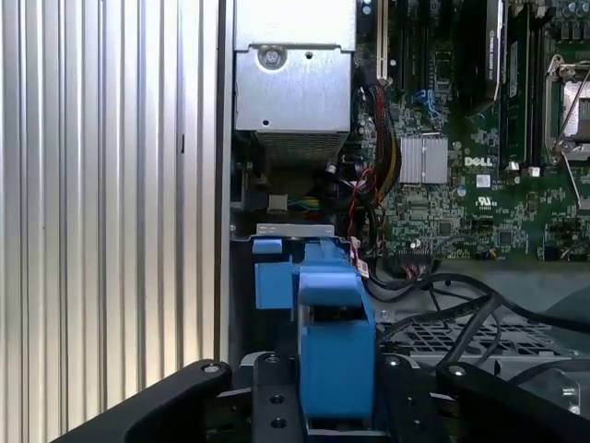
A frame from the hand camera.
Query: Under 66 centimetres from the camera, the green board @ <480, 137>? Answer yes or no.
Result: Yes.
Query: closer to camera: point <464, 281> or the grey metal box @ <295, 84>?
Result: The grey metal box @ <295, 84>.
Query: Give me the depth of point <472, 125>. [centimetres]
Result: 34.0 centimetres.
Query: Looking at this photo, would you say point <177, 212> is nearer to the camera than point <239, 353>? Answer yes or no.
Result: No.
